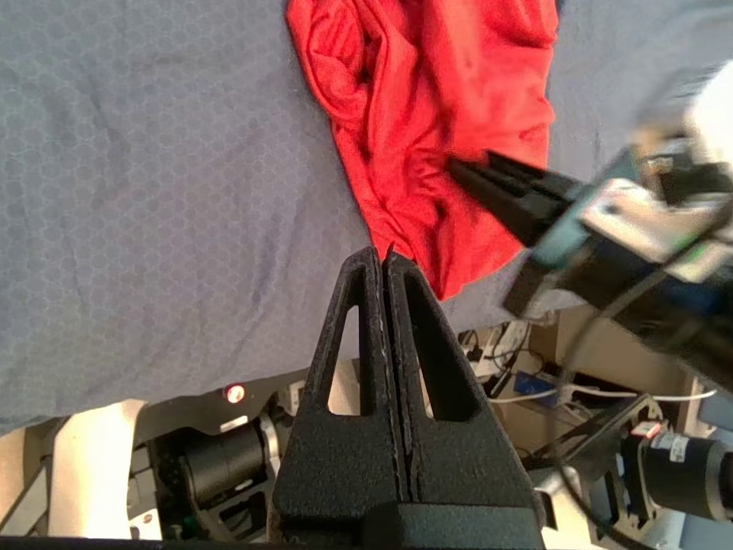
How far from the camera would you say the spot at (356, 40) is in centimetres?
About 28.0cm.
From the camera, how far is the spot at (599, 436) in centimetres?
About 57.4cm.
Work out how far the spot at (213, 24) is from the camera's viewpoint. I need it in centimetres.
About 23.6cm.
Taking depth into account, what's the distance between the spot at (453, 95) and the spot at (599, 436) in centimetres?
About 45.4cm.
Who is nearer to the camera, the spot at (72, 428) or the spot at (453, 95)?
The spot at (453, 95).
